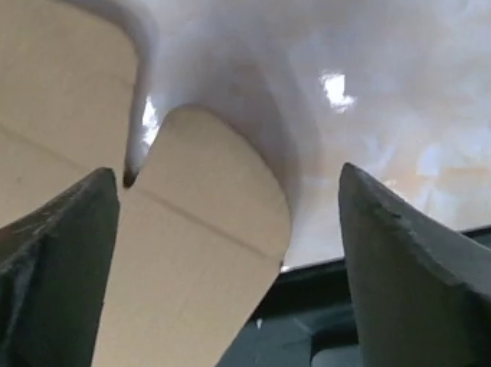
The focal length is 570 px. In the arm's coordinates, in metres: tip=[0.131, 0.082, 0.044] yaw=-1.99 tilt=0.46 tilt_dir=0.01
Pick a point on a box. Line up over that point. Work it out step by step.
Box: pixel (200, 226)
Spot straight below the gripper: (252, 116)
Error right in the image ≈ -0.019 m
Error up in the image ≈ -0.048 m
Image right, in the arm's axes = (cos(yaw), sin(yaw)) = (cos(-1.99), sin(-1.99)) = (-0.407, -0.913)
Image up, in the arm's axes = (-sin(yaw), cos(yaw)) = (0.913, -0.407)
Move = error right × image right + error up × image up = -0.019 × (-0.407, -0.913) + (-0.048) × (0.913, -0.407) = (-0.036, 0.037) m
Goal = tip + move = (0.131, 0.082) + (-0.036, 0.037) = (0.095, 0.119) m
Length of the move = √((-0.036)² + 0.037²) = 0.052 m
Lined up before moving (within 0.02 m)? 0.052 ≥ 0.02, so no
